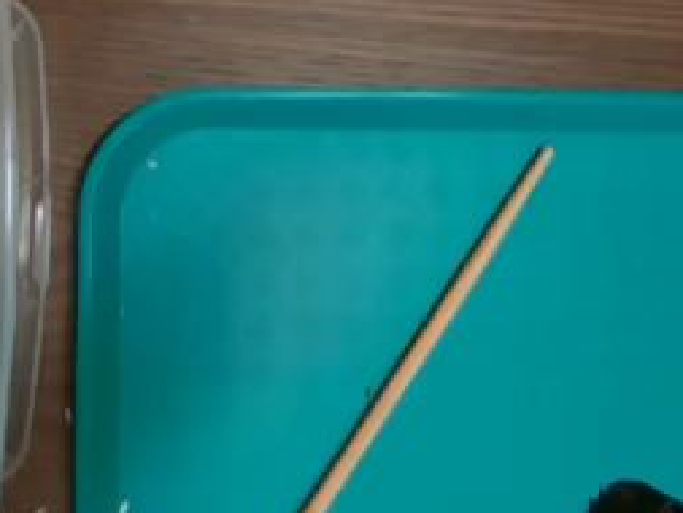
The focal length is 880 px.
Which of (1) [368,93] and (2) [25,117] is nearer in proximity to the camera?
(2) [25,117]

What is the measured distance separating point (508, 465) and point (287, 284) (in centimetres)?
11.4

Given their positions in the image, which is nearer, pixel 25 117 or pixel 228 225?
pixel 25 117

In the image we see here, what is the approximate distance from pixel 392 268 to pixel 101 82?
0.447 feet

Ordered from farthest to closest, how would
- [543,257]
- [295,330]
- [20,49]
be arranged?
[543,257] > [295,330] > [20,49]

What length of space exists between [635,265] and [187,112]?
19.0 cm

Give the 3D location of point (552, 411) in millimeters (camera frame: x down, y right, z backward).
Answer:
(61, 80, -374)

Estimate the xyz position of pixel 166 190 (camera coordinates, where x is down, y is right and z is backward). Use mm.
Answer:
(-26, -69, -335)

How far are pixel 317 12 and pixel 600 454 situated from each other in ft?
0.687

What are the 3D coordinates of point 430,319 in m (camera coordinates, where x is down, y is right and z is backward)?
(0.024, 0.033, -0.360)

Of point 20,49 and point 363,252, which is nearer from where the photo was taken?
point 20,49

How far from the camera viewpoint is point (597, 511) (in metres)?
0.104

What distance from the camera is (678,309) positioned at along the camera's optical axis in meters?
0.385

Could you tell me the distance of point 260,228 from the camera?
34.4cm

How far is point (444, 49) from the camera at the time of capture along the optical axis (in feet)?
1.192

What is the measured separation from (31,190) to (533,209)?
0.198m

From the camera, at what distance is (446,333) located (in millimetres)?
363

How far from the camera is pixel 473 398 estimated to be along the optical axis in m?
0.366

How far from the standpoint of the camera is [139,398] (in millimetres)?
336

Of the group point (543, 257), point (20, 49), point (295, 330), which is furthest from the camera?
point (543, 257)

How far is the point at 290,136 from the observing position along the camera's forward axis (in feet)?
1.133

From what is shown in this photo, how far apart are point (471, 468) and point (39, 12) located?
0.813 feet

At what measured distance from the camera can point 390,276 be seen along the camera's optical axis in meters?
0.357
